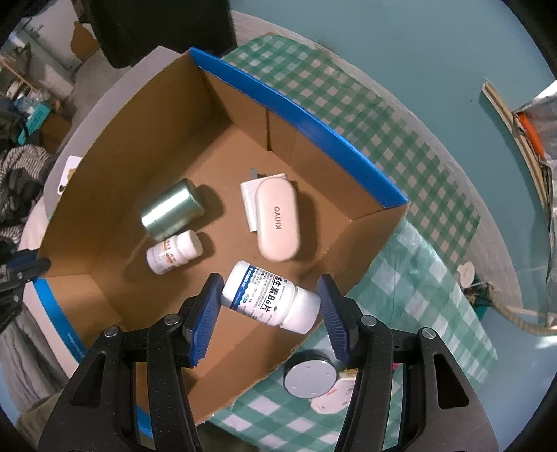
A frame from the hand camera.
camera-frame move from the green-checked cloth at column 298, row 71 to the white power bank at column 275, row 195: 10 cm left, 53 cm down and 45 cm back
Vertical direction of the green-checked cloth at column 298, row 71 from the round silver lid in the frame: up
toward the green-checked cloth at column 298, row 71, the camera-relative depth direction for the round silver lid: farther
